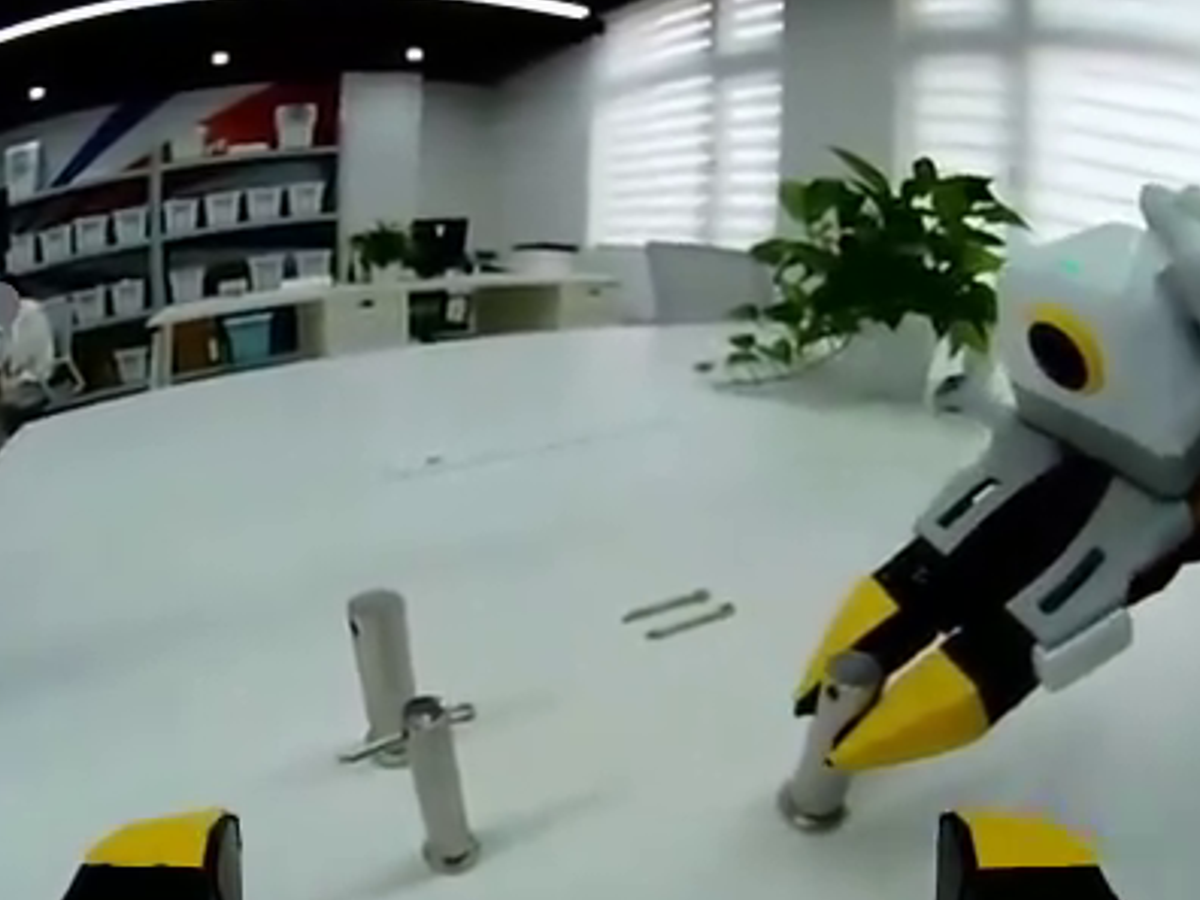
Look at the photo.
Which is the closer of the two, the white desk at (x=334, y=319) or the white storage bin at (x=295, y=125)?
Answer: The white desk.
